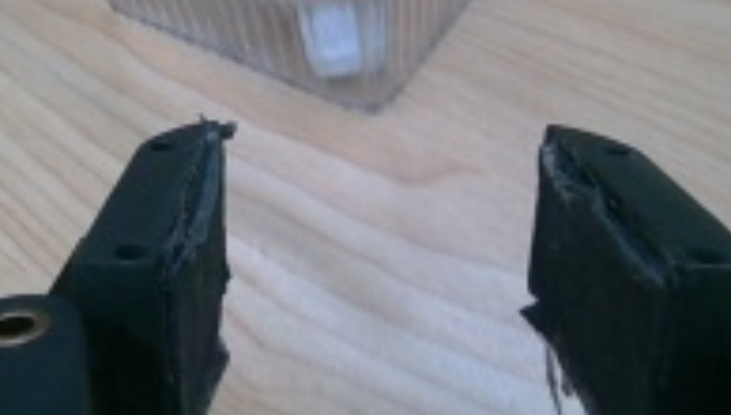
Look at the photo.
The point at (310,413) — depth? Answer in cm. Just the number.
17.3

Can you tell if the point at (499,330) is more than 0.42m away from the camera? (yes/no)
No.

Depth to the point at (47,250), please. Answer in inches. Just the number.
7.8

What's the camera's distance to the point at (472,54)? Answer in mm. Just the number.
227

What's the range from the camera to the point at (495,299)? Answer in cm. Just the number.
18.4

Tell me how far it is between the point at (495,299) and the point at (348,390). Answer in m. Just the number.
0.038

